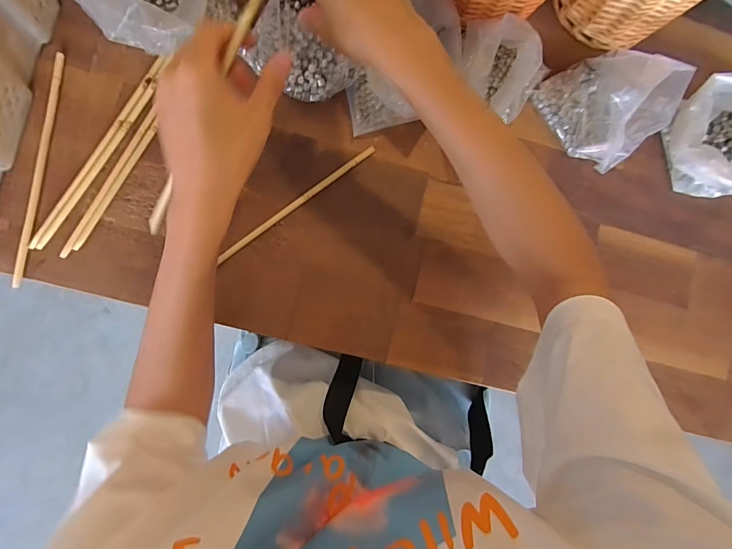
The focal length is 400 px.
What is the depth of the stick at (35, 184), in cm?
40.0
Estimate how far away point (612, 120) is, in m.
0.42
